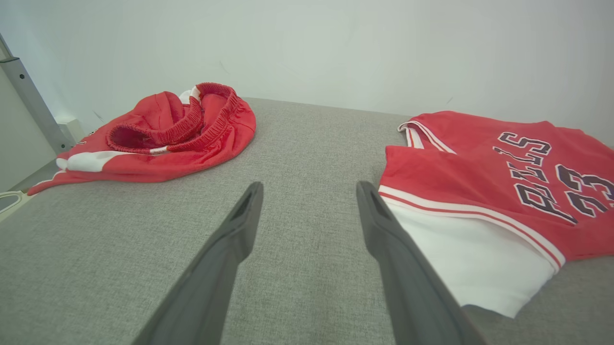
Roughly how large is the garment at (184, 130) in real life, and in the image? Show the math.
True size ≈ 24.7 cm
Edges: (57, 164), (253, 113)
Size in pixels = √((253 - 57)² + (164 - 113)²) = 203 px
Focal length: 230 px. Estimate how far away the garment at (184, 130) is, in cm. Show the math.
Distance = focal length · true size / size in pixels = 230 · 24.7 / 203 = 28.0 cm
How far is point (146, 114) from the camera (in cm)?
29.2
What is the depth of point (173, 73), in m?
0.618
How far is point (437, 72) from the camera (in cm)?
53.4
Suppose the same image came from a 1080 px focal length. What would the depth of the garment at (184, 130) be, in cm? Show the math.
Distance = focal length · true size / size in pixels = 1080 · 24.7 / 203 = 131.4 cm
